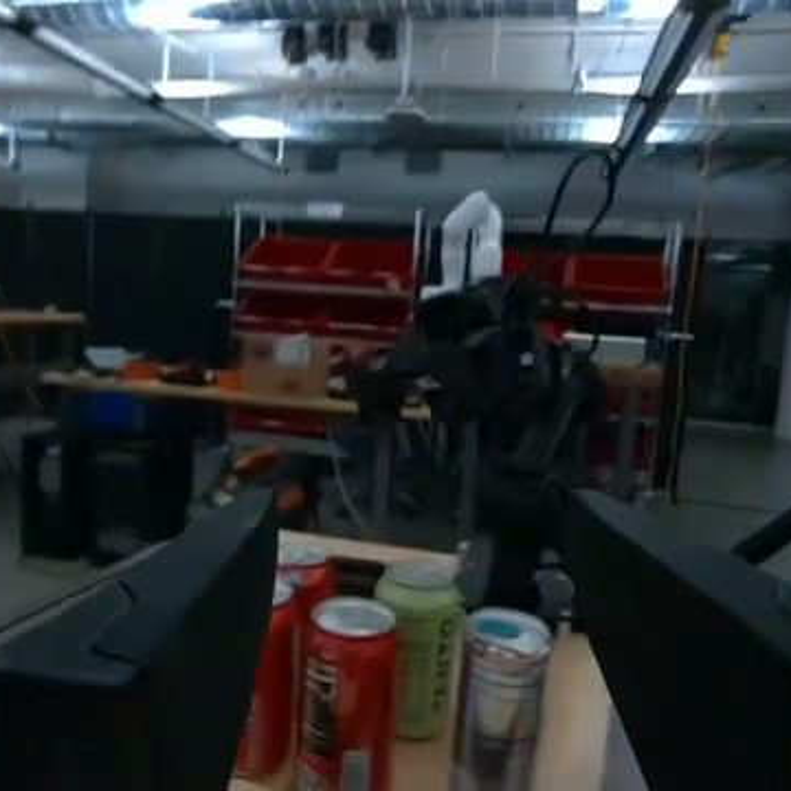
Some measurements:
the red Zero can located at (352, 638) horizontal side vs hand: left
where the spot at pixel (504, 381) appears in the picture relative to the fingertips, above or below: above
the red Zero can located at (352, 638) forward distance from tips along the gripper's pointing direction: 10.4 inches
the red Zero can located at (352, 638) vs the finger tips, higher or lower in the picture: lower
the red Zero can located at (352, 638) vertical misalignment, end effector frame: down by 9.1 inches
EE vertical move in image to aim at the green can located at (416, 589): down
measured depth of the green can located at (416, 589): 20.5 inches
